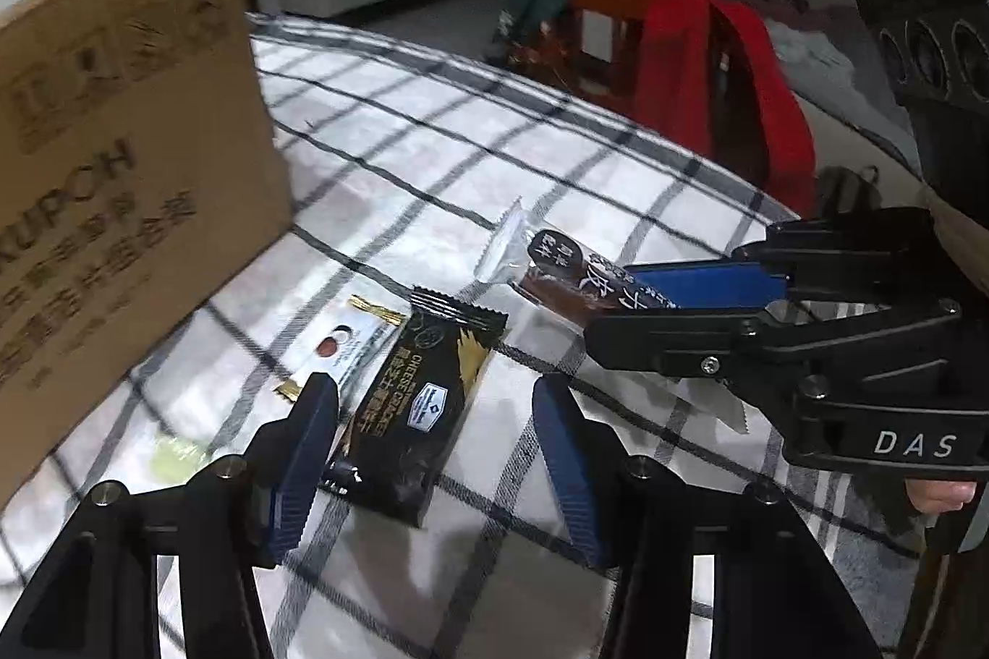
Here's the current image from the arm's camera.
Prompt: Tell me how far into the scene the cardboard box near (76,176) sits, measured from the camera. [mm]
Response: 105

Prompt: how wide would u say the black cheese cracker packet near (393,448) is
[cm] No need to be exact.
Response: 3

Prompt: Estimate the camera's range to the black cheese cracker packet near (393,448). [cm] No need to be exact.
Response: 14

